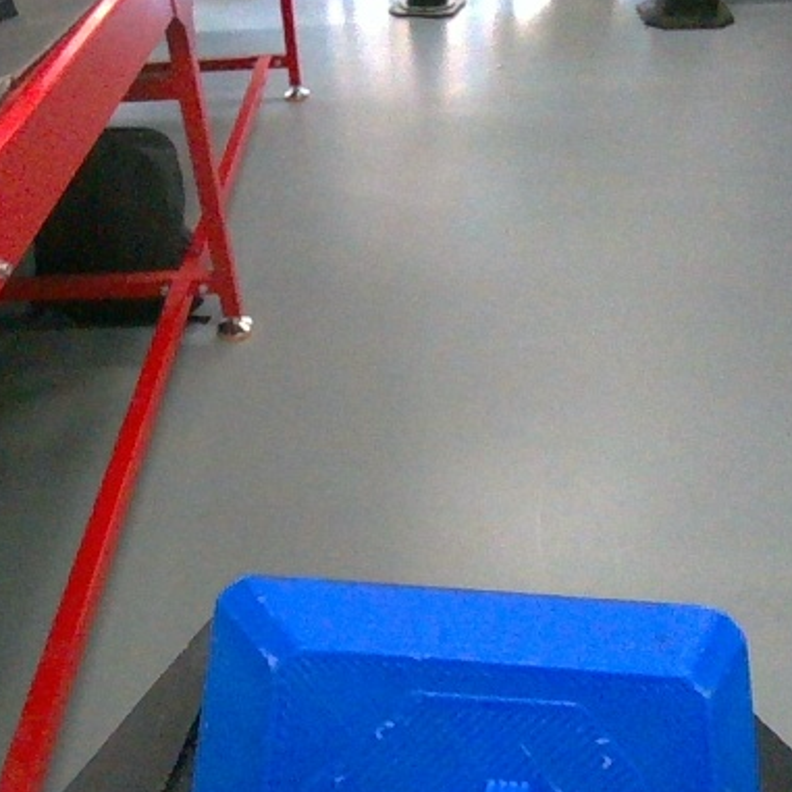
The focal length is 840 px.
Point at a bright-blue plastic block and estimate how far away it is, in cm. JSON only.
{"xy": [418, 749], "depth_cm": 6.1}
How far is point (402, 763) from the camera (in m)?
0.061
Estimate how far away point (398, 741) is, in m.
0.061
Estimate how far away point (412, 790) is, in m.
0.061
